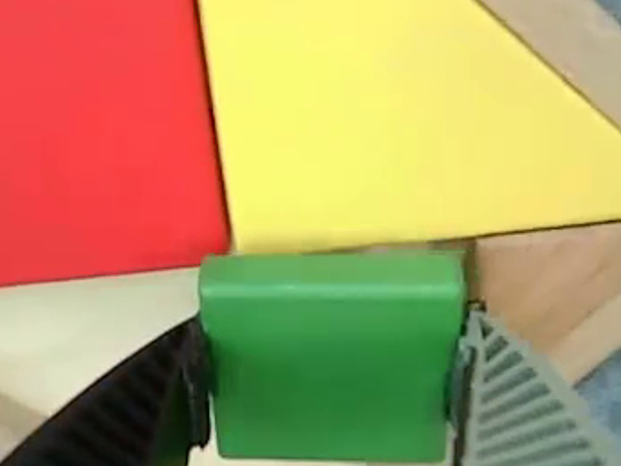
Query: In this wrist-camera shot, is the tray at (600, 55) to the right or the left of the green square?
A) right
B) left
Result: A
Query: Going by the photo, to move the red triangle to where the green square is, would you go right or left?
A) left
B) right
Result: B
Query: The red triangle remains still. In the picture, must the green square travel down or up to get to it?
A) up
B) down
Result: A
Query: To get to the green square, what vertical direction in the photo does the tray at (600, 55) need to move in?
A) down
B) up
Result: A
